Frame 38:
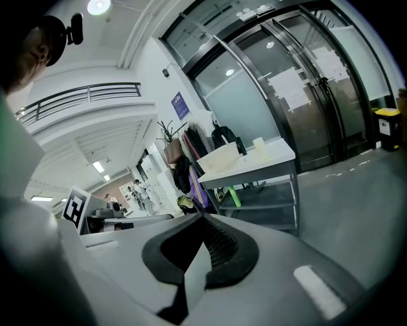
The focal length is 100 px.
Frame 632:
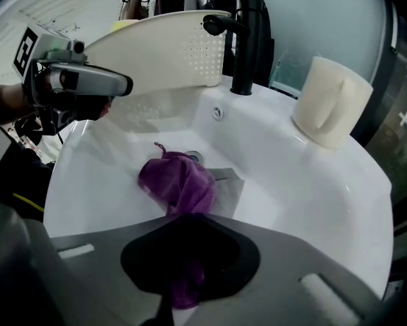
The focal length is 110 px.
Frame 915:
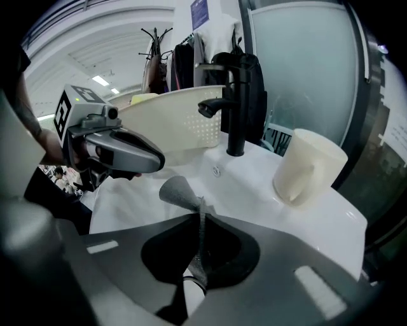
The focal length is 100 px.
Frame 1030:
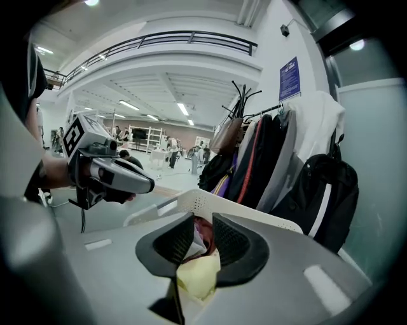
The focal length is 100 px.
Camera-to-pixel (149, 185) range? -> About 0.5ft from the camera.
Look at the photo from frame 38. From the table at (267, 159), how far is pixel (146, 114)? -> I get 8.1ft.
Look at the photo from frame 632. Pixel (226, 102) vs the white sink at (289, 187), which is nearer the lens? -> The white sink at (289, 187) is nearer the lens.
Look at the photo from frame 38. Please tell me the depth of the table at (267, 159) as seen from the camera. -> Somewhere near 1.6ft.
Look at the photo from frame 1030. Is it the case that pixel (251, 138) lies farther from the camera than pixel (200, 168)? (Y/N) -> N.
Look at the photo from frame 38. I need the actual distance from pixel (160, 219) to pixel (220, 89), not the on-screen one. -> It comes to 6.4ft.
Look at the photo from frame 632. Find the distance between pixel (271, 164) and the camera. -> Approximately 0.5ft.
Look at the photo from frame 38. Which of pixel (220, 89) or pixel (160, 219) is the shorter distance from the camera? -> Pixel (160, 219) is closest.
